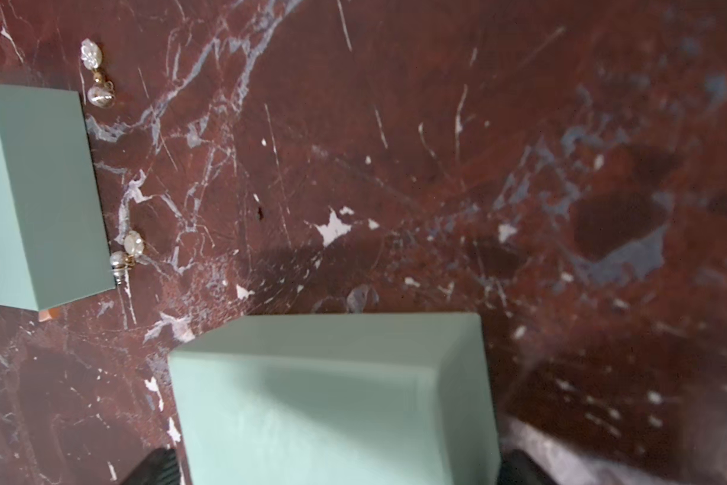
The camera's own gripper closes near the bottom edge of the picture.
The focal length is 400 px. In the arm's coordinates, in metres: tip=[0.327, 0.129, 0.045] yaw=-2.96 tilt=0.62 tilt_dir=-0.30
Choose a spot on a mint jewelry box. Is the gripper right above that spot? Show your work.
Mint jewelry box: at (331, 404)
Spot straight below the gripper: (336, 465)
Offset right in the image ≈ 0.000 m
Offset up in the image ≈ 0.016 m
Image right, in the arm's axes = (cos(yaw), sin(yaw)) = (cos(-2.96), sin(-2.96)) = (-0.984, -0.181)
Image up, in the arm's axes = (-sin(yaw), cos(yaw)) = (0.181, -0.984)
Move = offset right × image right + offset up × image up = 0.000 × (-0.984, -0.181) + 0.016 × (0.181, -0.984) = (0.003, -0.016) m
Goal = tip + move = (0.327, 0.129) + (0.003, -0.016) = (0.330, 0.113) m
Length of the move = √(0.003² + (-0.016)²) = 0.016 m
Lined up (within 0.02 m)? 0.016 < 0.02, so yes
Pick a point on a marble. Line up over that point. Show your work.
Marble: at (578, 66)
Spot straight below the gripper: (336, 465)
Offset right in the image ≈ 0.039 m
Offset up in the image ≈ 0.086 m
Image right, in the arm's axes = (cos(yaw), sin(yaw)) = (cos(-2.96), sin(-2.96)) = (-0.984, -0.181)
Image up, in the arm's axes = (-sin(yaw), cos(yaw)) = (0.181, -0.984)
Move = offset right × image right + offset up × image up = 0.039 × (-0.984, -0.181) + 0.086 × (0.181, -0.984) = (-0.023, -0.092) m
Goal = tip + move = (0.327, 0.129) + (-0.023, -0.092) = (0.304, 0.037) m
Length of the move = √((-0.023)² + (-0.092)²) = 0.095 m
Lined up before moving (within 0.02 m)? 0.095 ≥ 0.02, so no
